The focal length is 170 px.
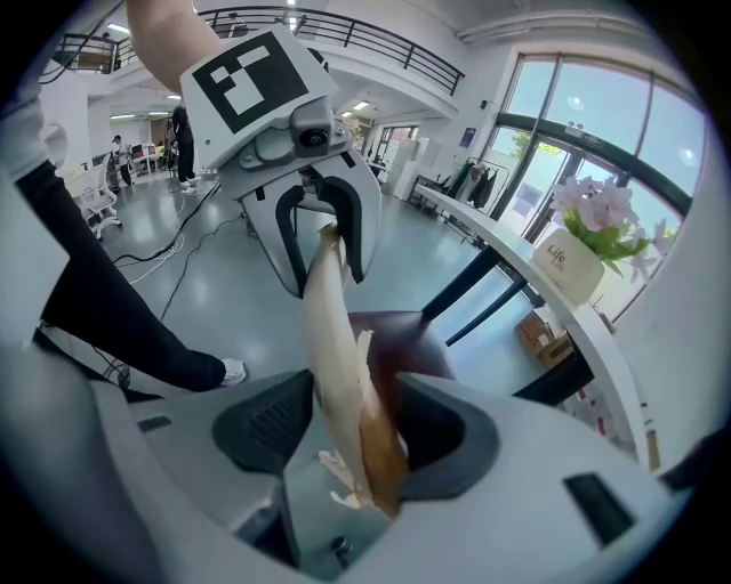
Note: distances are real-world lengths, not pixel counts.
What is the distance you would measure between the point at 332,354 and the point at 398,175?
519.4 cm

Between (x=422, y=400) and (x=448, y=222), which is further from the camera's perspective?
(x=448, y=222)

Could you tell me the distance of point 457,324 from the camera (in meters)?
1.242

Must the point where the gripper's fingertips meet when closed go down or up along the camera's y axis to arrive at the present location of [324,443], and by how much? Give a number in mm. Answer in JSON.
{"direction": "down", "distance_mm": 535}

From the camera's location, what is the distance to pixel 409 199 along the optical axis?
406.4 centimetres

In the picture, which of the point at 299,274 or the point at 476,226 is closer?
the point at 299,274

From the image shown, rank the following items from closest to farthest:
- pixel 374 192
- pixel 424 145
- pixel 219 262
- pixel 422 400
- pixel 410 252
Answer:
pixel 422 400 → pixel 374 192 → pixel 219 262 → pixel 410 252 → pixel 424 145

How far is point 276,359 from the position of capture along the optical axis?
71.6 cm

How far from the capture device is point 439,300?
513 mm

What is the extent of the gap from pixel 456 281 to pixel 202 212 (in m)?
2.305

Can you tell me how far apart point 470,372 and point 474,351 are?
202 mm

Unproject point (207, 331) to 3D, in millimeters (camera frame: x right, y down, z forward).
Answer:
(-725, 202, 675)

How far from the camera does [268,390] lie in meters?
0.065

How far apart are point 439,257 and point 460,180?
204.8cm

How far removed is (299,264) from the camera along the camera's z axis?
0.136 m

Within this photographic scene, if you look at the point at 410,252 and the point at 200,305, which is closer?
the point at 200,305

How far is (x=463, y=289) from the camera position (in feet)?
1.462

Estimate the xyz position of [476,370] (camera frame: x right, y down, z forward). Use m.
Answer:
(0.809, 0.537, 0.952)

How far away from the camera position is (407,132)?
3864 mm

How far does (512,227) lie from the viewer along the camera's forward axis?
2290 mm

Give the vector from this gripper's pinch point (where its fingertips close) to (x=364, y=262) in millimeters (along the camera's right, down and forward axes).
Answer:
(15, -77, 44)

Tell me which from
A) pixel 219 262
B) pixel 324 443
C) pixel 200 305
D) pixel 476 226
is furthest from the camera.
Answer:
pixel 219 262

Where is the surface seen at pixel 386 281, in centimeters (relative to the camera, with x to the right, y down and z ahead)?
(25.1, -7.3, 139.3)

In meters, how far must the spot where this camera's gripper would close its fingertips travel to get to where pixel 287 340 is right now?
0.792

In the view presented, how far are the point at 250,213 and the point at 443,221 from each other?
4411mm

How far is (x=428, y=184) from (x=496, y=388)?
4145 millimetres

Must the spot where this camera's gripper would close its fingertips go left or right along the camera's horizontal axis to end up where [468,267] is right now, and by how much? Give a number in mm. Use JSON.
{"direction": "right", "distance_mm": 315}
